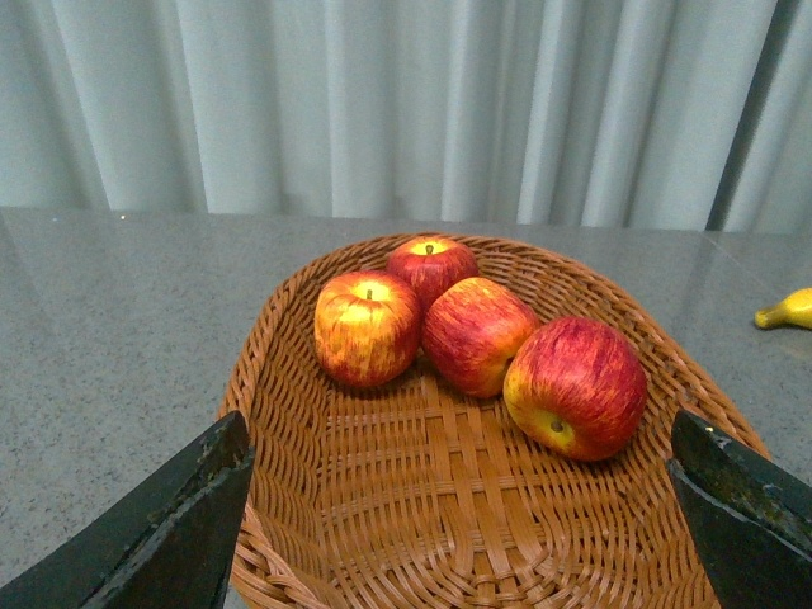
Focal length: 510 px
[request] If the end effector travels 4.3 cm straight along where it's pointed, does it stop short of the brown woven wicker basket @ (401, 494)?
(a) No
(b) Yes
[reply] b
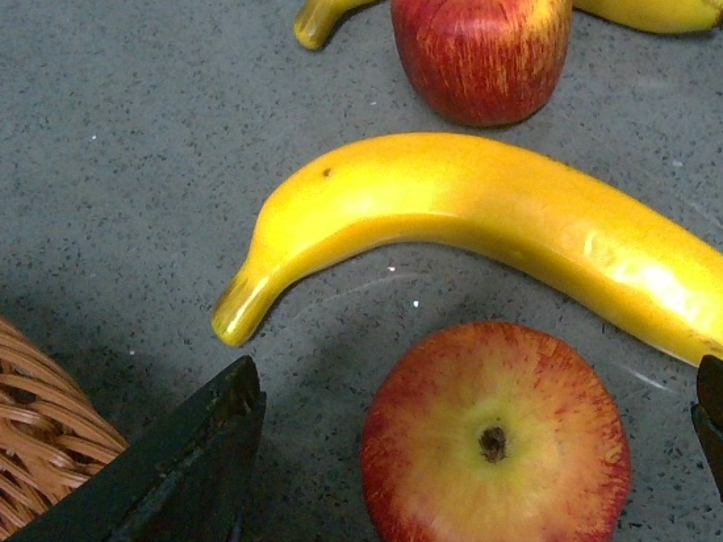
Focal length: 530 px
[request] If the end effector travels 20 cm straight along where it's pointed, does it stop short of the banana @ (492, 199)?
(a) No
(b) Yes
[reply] a
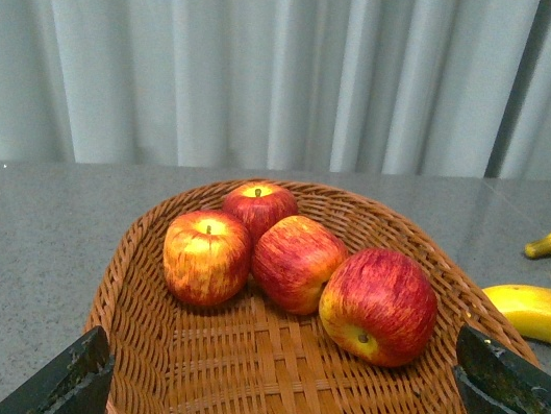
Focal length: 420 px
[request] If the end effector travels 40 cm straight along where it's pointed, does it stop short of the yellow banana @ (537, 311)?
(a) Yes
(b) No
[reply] b
